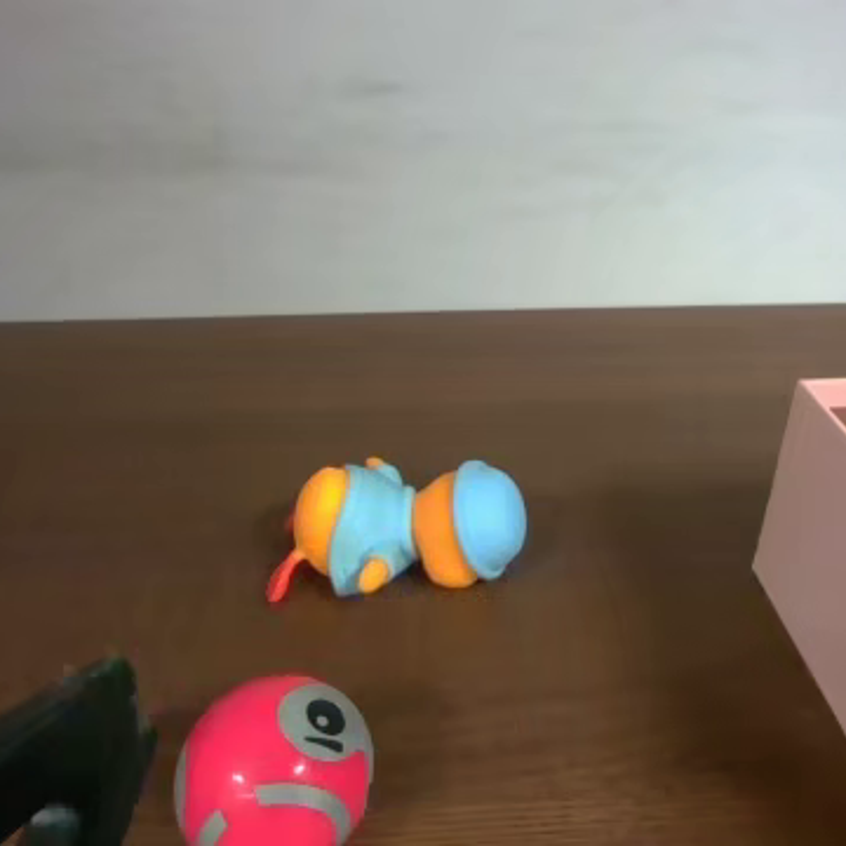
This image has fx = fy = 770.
[request] How far is the red ball laterally from where the fingertips are, in meters?
[reply] For the red ball: 0.067 metres left.
[request] Please report the distance between the lens and the red ball. Give it in meters.
[reply] Close to 0.214 metres.
